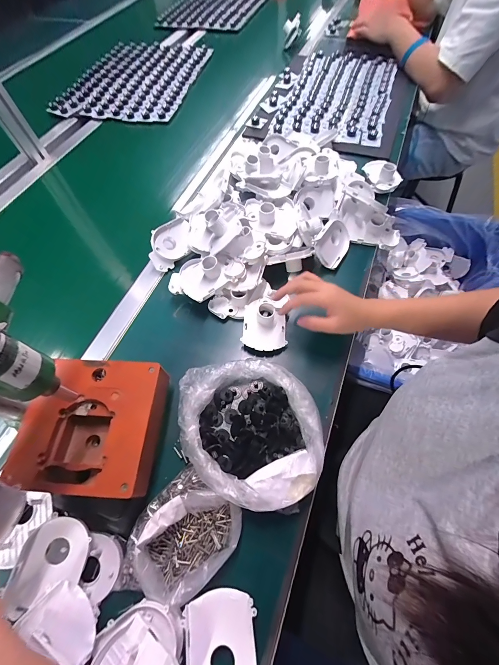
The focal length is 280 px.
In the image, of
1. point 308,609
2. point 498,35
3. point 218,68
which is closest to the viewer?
point 308,609

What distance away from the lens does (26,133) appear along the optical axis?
637 mm

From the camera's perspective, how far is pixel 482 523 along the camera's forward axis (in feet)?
0.65

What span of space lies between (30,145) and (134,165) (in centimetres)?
27.7

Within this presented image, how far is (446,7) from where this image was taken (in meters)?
0.80

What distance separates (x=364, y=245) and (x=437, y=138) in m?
0.68

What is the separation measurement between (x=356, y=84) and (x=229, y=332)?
78.0 cm

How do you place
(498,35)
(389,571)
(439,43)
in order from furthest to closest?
(439,43) → (498,35) → (389,571)

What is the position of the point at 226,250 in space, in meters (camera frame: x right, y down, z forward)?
(-0.038, -0.135, 0.466)

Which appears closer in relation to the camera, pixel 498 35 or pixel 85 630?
pixel 85 630

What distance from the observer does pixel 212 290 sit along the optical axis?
44.7cm

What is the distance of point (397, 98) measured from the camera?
0.72 metres

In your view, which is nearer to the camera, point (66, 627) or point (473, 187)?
point (66, 627)

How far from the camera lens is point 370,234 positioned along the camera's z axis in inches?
20.21

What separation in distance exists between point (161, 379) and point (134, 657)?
279 millimetres

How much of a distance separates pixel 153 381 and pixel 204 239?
11.21 inches

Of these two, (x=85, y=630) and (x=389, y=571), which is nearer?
(x=389, y=571)

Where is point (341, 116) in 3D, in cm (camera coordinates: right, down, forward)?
(22.4, -52.6, 68.9)

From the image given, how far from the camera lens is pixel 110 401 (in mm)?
342

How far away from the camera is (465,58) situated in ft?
2.13

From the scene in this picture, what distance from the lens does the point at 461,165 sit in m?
0.93

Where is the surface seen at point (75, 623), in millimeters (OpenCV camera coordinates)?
(-165, 276, 268)

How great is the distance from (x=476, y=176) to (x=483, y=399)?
1.17 metres
